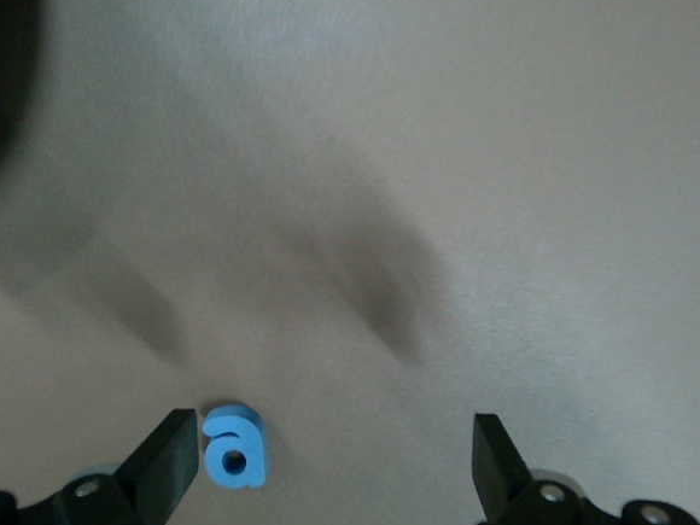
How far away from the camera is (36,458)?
0.194m

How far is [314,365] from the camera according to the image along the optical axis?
0.613 ft

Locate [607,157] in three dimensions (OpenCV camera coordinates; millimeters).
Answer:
(96, -39, 170)

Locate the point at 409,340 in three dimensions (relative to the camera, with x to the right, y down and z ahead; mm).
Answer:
(24, 31, 185)

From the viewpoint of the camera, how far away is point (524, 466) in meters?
0.116

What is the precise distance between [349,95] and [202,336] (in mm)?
106

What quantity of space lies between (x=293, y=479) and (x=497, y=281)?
0.389 ft

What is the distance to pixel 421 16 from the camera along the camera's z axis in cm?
15.9

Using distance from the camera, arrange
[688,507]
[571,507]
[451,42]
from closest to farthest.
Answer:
[571,507] < [451,42] < [688,507]

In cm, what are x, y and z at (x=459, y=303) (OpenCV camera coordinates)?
(4.3, 1.6, 18.2)

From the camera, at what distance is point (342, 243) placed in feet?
0.578

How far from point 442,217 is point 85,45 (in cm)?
13.8

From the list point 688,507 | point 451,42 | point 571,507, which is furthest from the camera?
point 688,507

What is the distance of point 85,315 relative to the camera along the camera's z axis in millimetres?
181

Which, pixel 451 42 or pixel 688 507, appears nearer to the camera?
pixel 451 42

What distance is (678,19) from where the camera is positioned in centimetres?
16.0

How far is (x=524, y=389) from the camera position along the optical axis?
7.49 inches

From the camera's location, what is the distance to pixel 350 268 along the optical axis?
0.178 metres

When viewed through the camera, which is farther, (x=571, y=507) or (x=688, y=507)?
(x=688, y=507)

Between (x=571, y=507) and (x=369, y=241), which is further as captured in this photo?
(x=369, y=241)

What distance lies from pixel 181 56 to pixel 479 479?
0.169 m

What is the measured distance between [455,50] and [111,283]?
152 millimetres

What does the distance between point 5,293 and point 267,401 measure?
0.349 ft
